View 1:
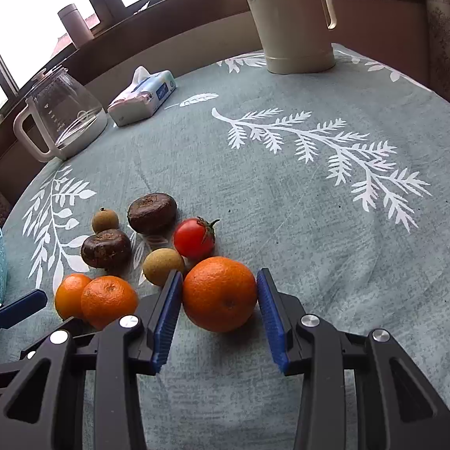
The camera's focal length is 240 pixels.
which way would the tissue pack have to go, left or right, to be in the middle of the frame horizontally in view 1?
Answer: Right.
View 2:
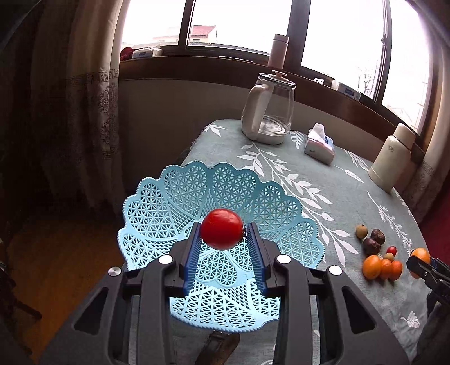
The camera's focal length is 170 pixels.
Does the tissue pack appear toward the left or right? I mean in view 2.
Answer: Right.
